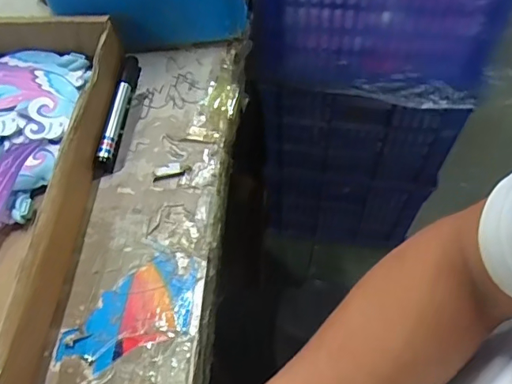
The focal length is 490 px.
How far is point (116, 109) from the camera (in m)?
0.469
